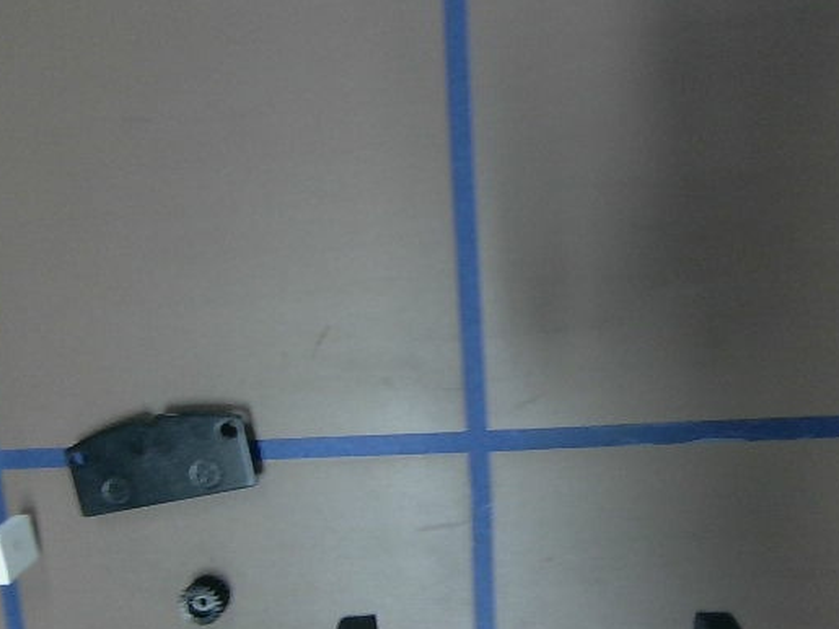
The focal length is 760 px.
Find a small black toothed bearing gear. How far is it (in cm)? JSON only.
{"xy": [204, 598], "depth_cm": 36.8}
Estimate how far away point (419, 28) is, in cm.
31.7
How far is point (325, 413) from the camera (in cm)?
35.2
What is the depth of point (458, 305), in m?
0.338
